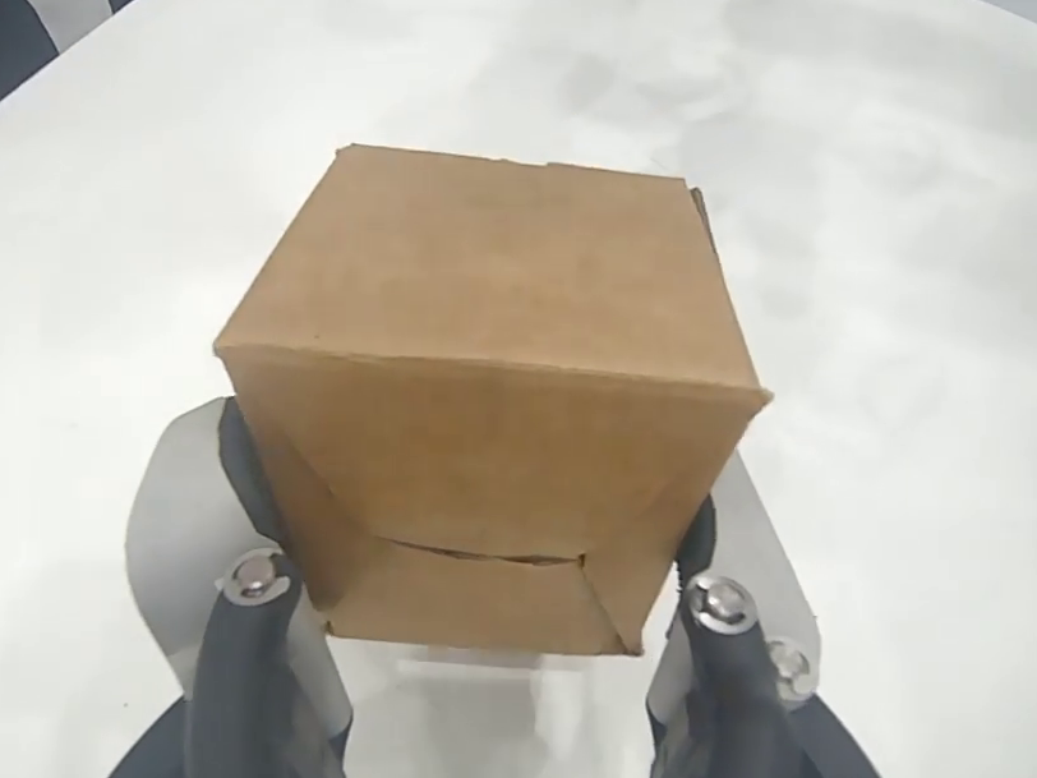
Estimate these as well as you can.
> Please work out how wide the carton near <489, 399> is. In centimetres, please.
Approximately 7.7 centimetres
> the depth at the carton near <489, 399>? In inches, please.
Approximately 3.5 inches
